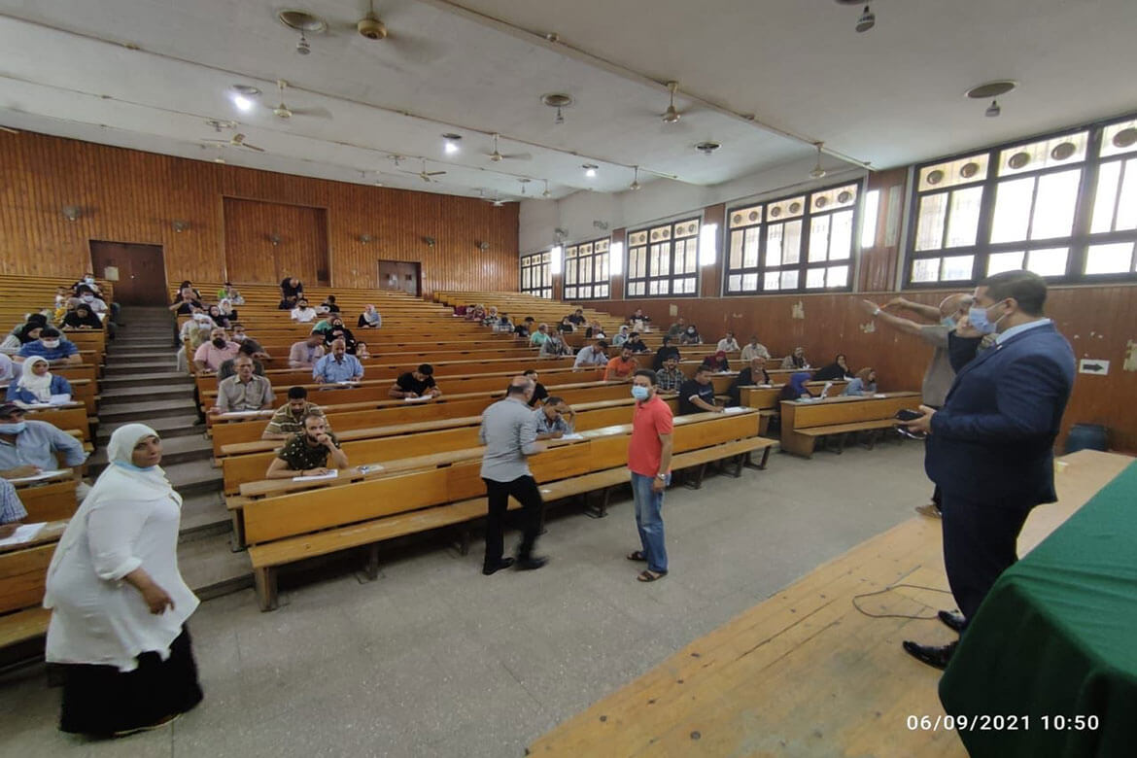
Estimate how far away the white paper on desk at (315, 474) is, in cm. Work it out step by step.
Opposite edges: (292, 478), (338, 474)
Actual size ≈ 32.1 cm
Size in the image = √((338 − 292)² + (478 − 474)²) = 46 px
Focal length ≈ 480 px
Distance from the camera = focal length × actual size / size in the image = 480 × 32.1 / 46 = 335.0 cm
